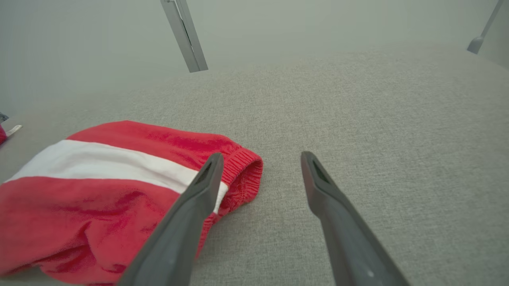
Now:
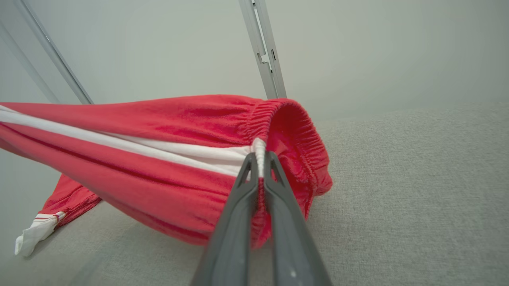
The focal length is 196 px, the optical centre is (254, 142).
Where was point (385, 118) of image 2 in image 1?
[280, 60]
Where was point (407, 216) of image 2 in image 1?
[274, 134]
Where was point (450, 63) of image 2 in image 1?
[345, 17]
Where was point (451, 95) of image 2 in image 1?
[344, 48]
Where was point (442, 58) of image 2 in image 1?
[338, 12]
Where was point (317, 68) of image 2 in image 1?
[229, 14]
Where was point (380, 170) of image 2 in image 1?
[263, 101]
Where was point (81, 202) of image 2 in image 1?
out of view
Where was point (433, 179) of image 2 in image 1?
[301, 105]
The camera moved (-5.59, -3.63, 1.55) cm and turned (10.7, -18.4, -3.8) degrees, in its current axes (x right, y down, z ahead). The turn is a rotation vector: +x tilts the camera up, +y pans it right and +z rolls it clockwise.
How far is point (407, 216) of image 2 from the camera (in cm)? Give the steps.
Same point in image 1: (274, 134)
Lens distortion: small
With the camera's turn undone = (274, 134) rotated by (-10.7, 18.4, 3.8) degrees = (342, 176)
Shift in x = 342 - 407 = -65 px
Pixels from centre = 342 - 254 = 88 px
Depth = (focal length * move right - pixels from centre * move ahead) / shift = (196 * (-5.59) - 88 * 1.55) / (-65) = (-1095.64 - 136.4) / (-65) = -1232.04 / (-65) = 19.0 cm
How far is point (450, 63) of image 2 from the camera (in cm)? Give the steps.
Same point in image 1: (345, 17)
Lens distortion: too large to triangulate
Depth by eye ≈ 51.1 cm
